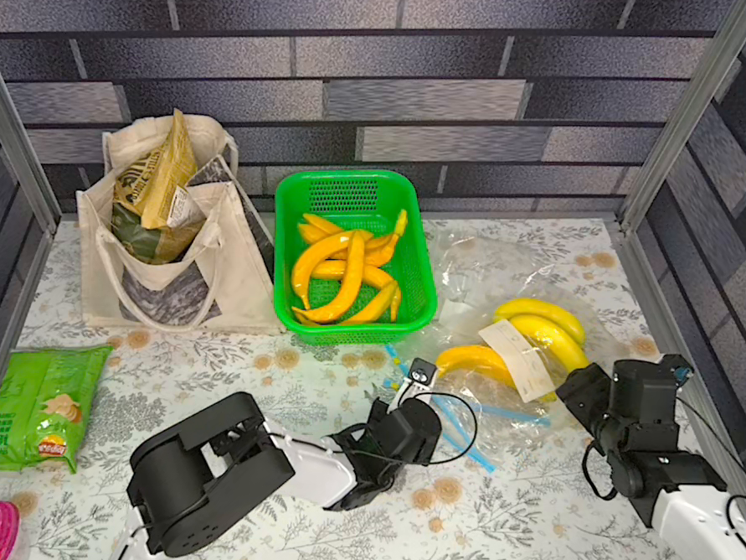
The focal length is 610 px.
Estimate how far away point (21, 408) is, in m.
0.90
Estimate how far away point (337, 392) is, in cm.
98.9
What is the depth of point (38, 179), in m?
1.18
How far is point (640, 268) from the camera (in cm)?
121.6
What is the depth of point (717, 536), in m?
0.53
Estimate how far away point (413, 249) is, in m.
1.07
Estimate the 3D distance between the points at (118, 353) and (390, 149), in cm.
62.0
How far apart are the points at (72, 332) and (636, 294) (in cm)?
102.4
